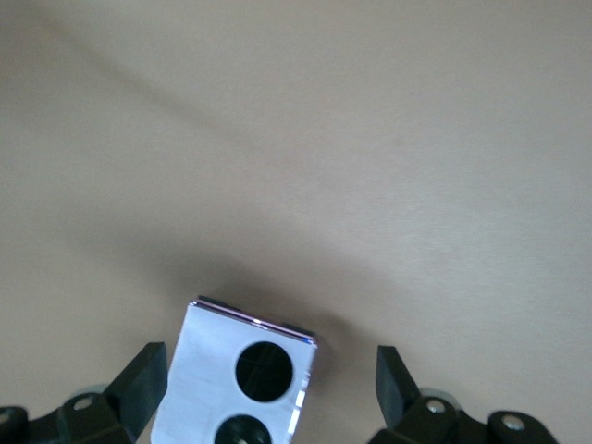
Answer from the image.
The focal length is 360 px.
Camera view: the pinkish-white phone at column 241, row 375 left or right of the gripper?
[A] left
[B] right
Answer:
A
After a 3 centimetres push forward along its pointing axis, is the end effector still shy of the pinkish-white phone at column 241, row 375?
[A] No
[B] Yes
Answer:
A
